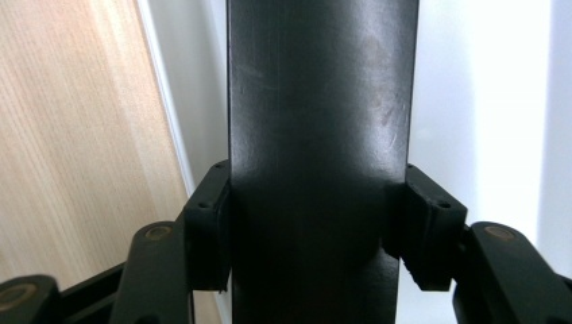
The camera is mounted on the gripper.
range to the point at (244, 138) = 3.2 inches
the point at (551, 88) distance to camera = 5.9 inches
the point at (507, 230) depth estimate = 2.7 inches
